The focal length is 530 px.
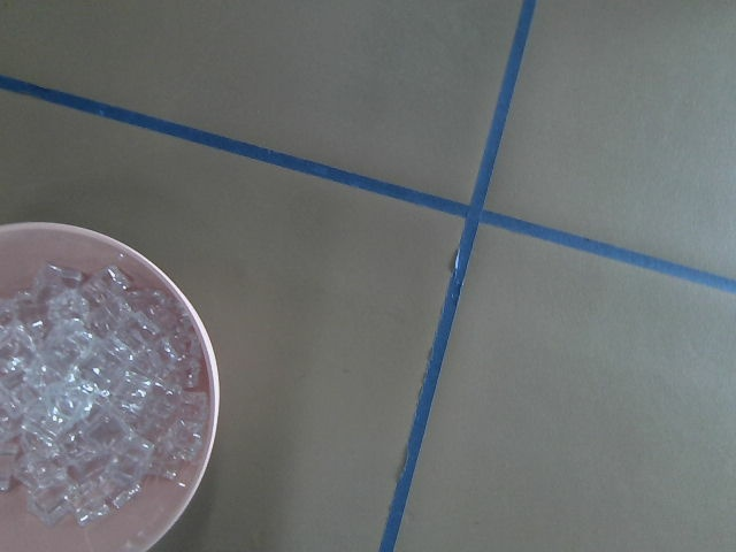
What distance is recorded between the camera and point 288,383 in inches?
14.87

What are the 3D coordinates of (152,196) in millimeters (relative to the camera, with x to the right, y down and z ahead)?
(-153, -55, 377)

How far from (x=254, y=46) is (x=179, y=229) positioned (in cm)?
14.2

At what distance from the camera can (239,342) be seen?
37.7 centimetres

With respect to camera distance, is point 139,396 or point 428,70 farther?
point 428,70

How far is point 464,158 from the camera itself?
15.16 inches

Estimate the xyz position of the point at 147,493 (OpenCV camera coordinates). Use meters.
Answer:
(-0.138, 0.137, 0.331)

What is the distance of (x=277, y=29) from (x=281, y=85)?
0.134ft

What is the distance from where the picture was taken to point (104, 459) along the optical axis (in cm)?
32.8

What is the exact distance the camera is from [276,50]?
15.01 inches

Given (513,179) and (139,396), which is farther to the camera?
(513,179)

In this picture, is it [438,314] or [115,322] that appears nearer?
[115,322]

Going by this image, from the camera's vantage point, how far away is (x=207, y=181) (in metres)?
0.378

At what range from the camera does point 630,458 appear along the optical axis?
1.266 feet

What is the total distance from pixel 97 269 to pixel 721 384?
1.452 ft

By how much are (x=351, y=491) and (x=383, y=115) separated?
0.271 metres

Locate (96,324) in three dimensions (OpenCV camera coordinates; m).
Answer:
(-0.169, 0.032, 0.330)

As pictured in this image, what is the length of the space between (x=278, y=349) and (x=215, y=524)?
131 mm

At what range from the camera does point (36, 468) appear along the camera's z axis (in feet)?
1.071

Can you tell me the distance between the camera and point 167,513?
1.066 ft
